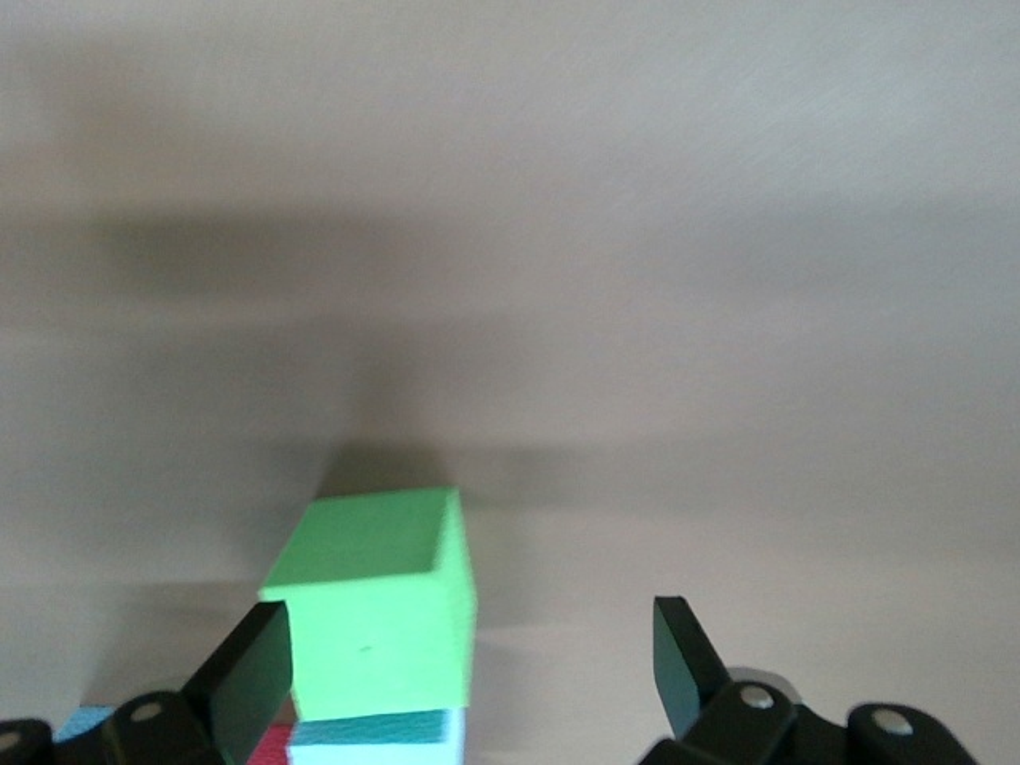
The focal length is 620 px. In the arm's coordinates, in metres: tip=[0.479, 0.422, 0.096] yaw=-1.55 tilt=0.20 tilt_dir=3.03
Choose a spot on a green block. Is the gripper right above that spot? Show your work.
Green block: pixel (383, 614)
Going straight down, the gripper lands at: (491, 455)
Offset right in the picture ≈ -0.035 m
Offset up in the picture ≈ -0.030 m
Picture right, in the arm's axes = (cos(yaw), sin(yaw)) = (cos(-1.55), sin(-1.55)) = (0.021, -1.000)
Picture up, in the arm's axes = (-sin(yaw), cos(yaw)) = (1.000, 0.021)
Move = offset right × picture right + offset up × picture up = -0.035 × (0.021, -1.000) + (-0.030) × (1.000, 0.021) = (-0.031, 0.034) m
Goal = tip + move = (0.479, 0.422) + (-0.031, 0.034) = (0.448, 0.456) m
Length of the move = √((-0.031)² + 0.034²) = 0.046 m
Lined up (within 0.02 m)? 0.046 ≥ 0.02, so no
